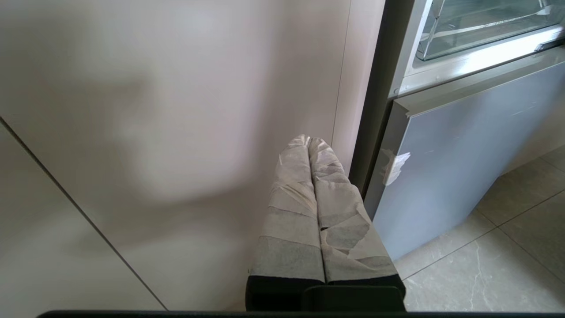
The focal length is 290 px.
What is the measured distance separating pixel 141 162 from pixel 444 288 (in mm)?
1180

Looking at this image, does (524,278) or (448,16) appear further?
(524,278)

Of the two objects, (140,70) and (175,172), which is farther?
(175,172)

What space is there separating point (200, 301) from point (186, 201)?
1.476 ft

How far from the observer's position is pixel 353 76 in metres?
0.527

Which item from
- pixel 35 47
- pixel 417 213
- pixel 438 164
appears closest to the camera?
pixel 35 47

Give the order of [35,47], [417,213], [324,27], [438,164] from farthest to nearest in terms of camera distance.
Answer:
[417,213] > [438,164] > [324,27] > [35,47]

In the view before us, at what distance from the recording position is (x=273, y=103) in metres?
0.477

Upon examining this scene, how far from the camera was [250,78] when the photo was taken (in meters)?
0.430

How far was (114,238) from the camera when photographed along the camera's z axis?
51.5cm

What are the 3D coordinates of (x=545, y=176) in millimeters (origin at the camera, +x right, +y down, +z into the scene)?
(1339, 81, 1473)

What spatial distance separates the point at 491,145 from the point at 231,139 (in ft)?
2.449

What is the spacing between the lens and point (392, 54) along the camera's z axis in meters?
0.521

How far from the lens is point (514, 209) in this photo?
1341mm

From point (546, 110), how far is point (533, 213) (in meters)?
0.736

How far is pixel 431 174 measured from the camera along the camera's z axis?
29.36 inches

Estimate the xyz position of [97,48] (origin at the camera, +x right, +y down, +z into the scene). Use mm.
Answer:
(-202, -122, 319)

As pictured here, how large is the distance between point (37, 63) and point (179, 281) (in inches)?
22.16

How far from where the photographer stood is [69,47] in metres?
0.307

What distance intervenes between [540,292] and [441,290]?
368mm

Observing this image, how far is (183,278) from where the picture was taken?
0.708 metres

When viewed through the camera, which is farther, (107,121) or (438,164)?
(438,164)

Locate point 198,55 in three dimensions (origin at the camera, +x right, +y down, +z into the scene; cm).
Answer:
(-10.7, -13.4, 37.3)
